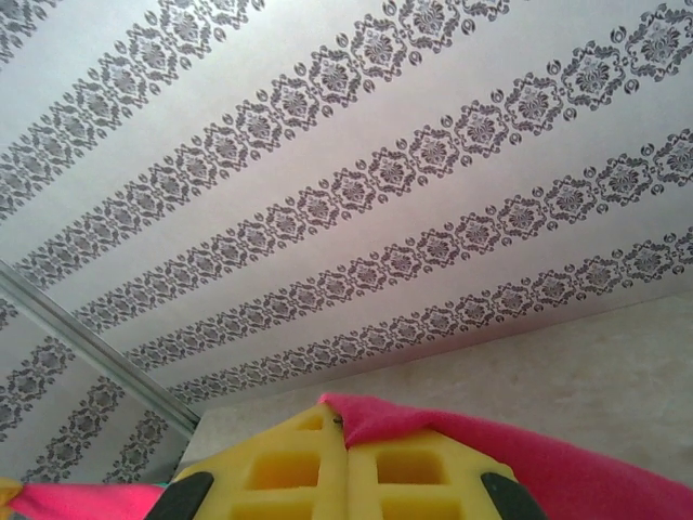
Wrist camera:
(1) Could you work out the distance between pixel column 639, row 89 and pixel column 266, row 154? (Unit: centimetres) Reply in plain English.
Solution: They're about 43.0 centimetres apart.
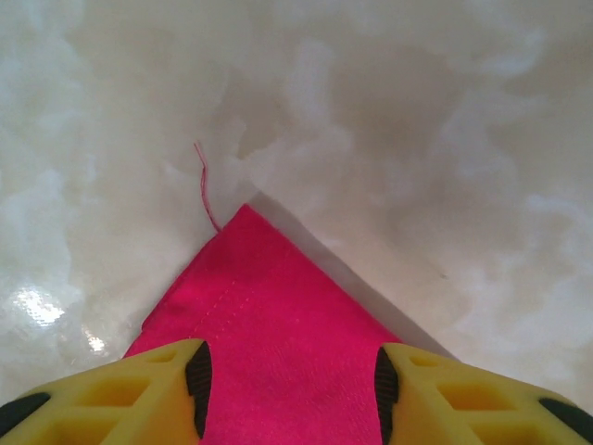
(2) Could you work out the distance between pixel column 287, row 221 and pixel column 417, row 248? (Unit: centimetres) Reply in plain English.
Solution: They're about 4.4 centimetres apart.
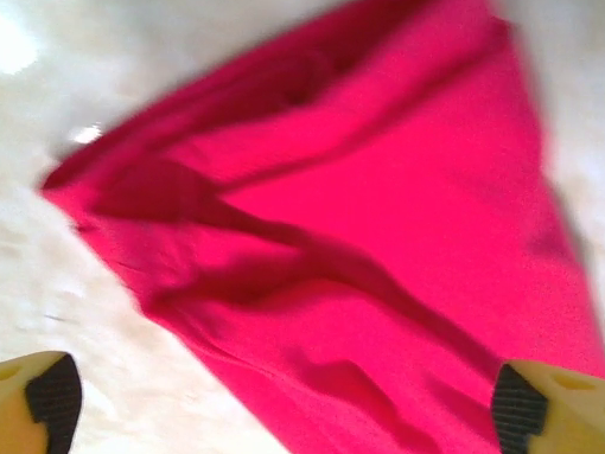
(3) Could you work out the distance between pixel column 101, row 24 and pixel column 463, row 224? (Unit: centimetres) Reply in plain English.
Solution: They're about 12.5 centimetres apart.
